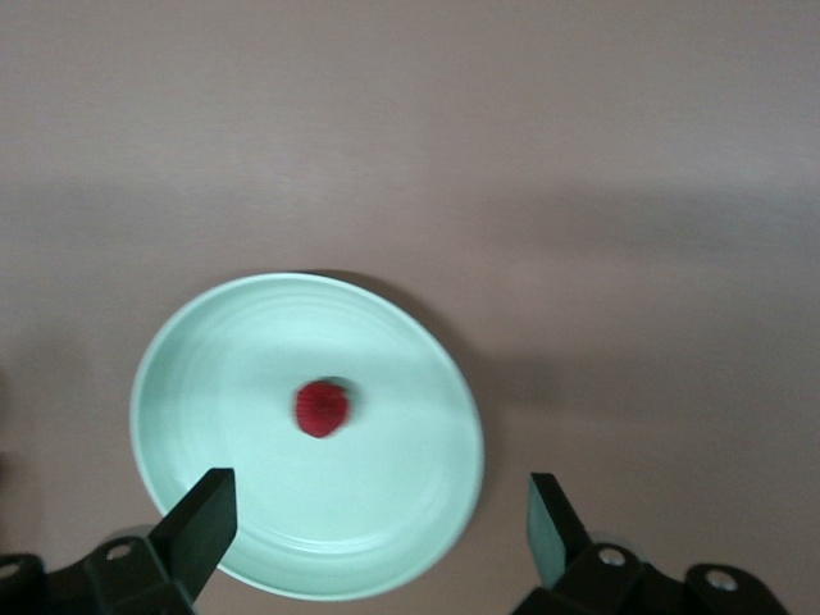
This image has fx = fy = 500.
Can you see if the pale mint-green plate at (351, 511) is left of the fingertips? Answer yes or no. Yes
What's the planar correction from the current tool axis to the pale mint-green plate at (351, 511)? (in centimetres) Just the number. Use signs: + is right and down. -2.8, 7.2
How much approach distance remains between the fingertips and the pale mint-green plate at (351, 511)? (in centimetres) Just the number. 13.3
